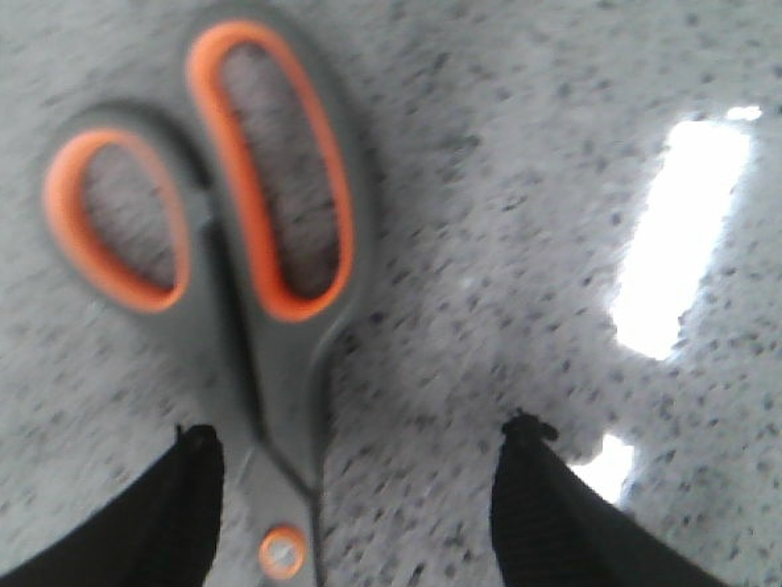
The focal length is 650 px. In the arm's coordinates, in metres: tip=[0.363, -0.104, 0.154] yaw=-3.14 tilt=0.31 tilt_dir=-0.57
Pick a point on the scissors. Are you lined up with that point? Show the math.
Scissors: at (256, 339)
Where the gripper would land: (396, 404)
Gap right in the image ~ -0.031 m
Gap up in the image ~ 0.014 m
Image right, in the arm's axes = (cos(yaw), sin(yaw)) = (cos(-3.14), sin(-3.14)) = (-1.000, -0.002)
Image up, in the arm's axes = (-sin(yaw), cos(yaw)) = (0.002, -1.000)
Move = gap right * image right + gap up * image up = -0.031 * (-1.000, -0.002) + 0.014 * (0.002, -1.000) = (0.031, -0.014) m
New position = tip + move = (0.363, -0.104) + (0.031, -0.014) = (0.394, -0.118) m
Distance to move = sqrt(0.031**2 + (-0.014)**2) = 0.034 m
Lined up (within 0.02 m)? 0.034 >= 0.02, so no
